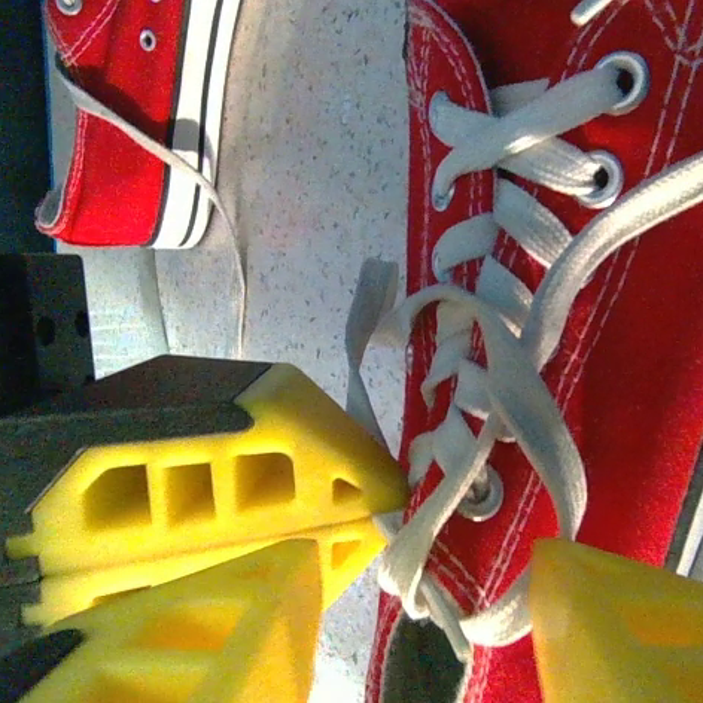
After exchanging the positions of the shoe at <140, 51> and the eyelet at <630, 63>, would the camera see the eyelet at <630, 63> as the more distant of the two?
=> yes
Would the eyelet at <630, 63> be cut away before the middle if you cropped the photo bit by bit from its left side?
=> no
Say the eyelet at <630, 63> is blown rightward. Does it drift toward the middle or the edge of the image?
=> the edge
